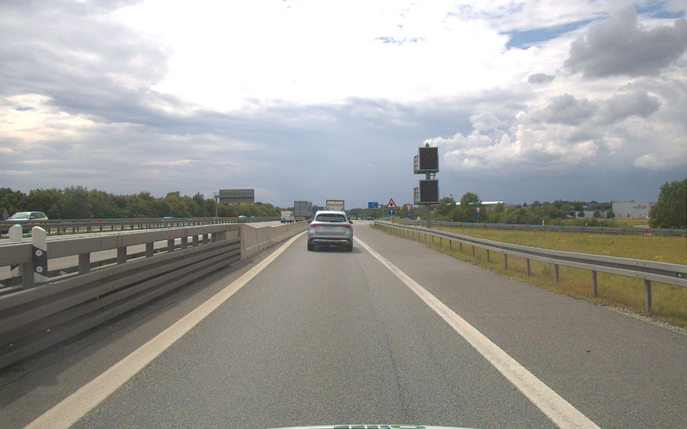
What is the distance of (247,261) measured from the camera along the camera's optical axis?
17973mm

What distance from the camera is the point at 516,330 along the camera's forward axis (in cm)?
752

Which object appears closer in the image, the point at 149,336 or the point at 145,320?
the point at 149,336

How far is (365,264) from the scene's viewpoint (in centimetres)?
1729

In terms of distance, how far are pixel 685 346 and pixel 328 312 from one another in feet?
15.7

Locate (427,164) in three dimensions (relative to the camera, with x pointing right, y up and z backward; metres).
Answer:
(5.70, 3.20, -42.08)

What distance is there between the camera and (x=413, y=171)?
44112 millimetres

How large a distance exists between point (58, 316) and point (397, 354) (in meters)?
3.69

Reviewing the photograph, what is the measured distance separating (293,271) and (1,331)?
33.5ft

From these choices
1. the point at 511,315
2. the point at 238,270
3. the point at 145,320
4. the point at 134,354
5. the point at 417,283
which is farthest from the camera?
the point at 238,270

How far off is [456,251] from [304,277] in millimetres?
11119

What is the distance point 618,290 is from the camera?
41.0 feet

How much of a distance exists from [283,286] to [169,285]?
100 inches

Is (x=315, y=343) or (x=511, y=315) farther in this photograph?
(x=511, y=315)

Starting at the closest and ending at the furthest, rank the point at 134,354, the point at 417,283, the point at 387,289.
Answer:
the point at 134,354
the point at 387,289
the point at 417,283

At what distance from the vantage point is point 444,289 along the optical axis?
11.8 m

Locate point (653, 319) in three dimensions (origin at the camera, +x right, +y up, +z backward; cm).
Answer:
(462, -157, -876)

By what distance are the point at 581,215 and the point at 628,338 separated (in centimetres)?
6892

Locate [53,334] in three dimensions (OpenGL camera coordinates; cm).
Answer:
(-318, -127, -622)

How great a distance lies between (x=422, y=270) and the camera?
15.8 m

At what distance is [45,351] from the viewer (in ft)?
20.0

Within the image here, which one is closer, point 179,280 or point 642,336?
point 642,336

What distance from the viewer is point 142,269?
9.07 m
